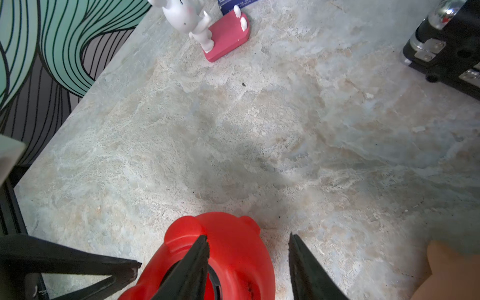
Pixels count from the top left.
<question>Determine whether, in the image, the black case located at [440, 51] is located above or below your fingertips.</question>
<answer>Above</answer>
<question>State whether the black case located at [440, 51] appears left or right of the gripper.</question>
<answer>Right</answer>
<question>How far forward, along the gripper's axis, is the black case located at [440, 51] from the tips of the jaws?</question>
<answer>About 10.1 cm</answer>
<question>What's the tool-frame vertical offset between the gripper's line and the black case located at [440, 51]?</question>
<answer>Up by 9.3 cm</answer>
